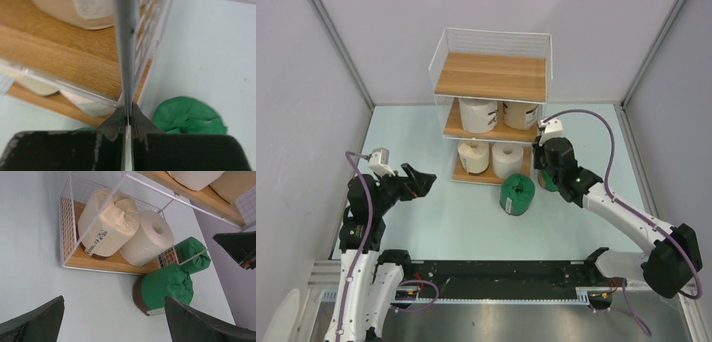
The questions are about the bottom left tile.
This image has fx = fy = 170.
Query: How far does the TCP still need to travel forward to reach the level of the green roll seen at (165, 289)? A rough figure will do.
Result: 6 in
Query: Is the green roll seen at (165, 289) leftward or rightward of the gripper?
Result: Right
